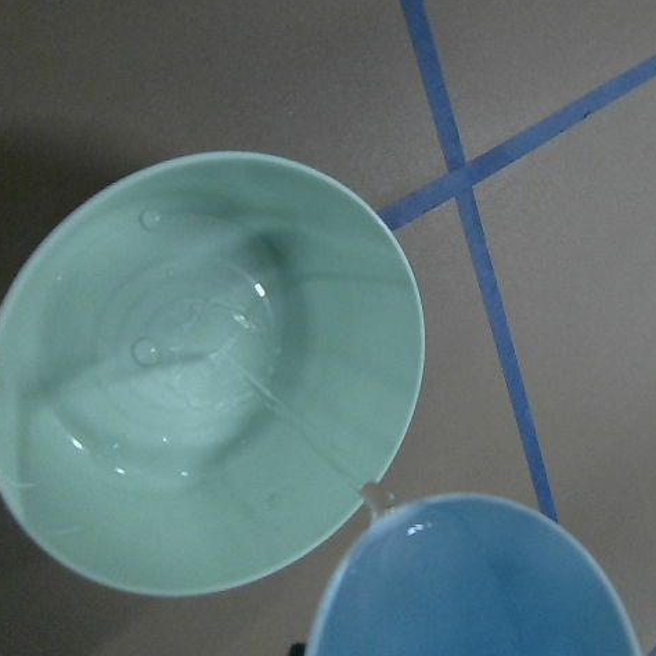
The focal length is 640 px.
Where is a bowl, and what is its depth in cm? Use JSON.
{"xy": [204, 359], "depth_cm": 20.7}
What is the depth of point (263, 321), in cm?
21.6
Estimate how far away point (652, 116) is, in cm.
32.9
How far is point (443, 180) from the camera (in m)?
0.255
